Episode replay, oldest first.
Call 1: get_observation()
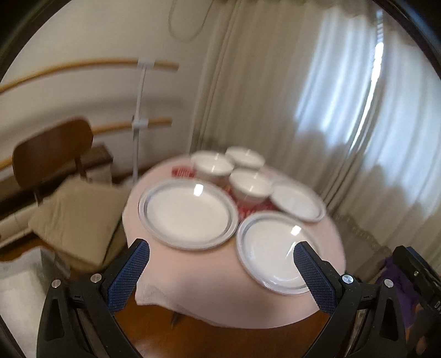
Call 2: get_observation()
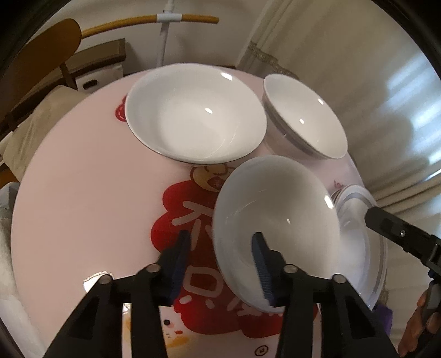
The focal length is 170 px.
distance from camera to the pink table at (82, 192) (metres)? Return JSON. {"result_m": 0.165}
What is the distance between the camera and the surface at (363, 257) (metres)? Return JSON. {"result_m": 0.230}
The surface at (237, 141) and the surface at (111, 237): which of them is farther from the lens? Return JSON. {"result": "surface at (237, 141)"}
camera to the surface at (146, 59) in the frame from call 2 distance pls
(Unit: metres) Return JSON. {"result_m": 0.981}
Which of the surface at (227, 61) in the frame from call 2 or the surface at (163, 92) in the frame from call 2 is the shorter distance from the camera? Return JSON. {"result": "surface at (163, 92) in the frame from call 2"}
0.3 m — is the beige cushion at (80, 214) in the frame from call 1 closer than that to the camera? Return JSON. {"result": false}
